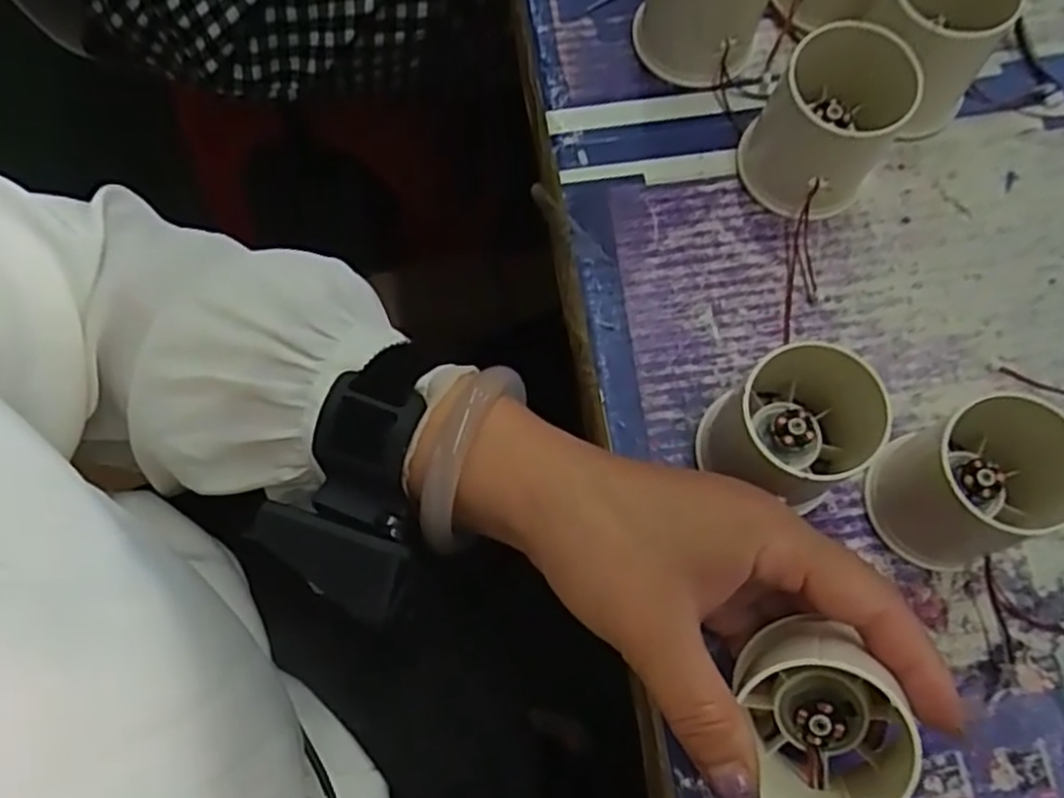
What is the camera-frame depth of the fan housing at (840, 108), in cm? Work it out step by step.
Edge pixels: (892, 32), (767, 209)
True size across the view ≈ 9.0 cm
Apparent size = sqrt((892 - 767)^2 + (209 - 32)^2) = 217 px
Focal length ≈ 740 px
Depth = focal length * true size / apparent size = 740 * 9.0 / 217 = 30.7 cm
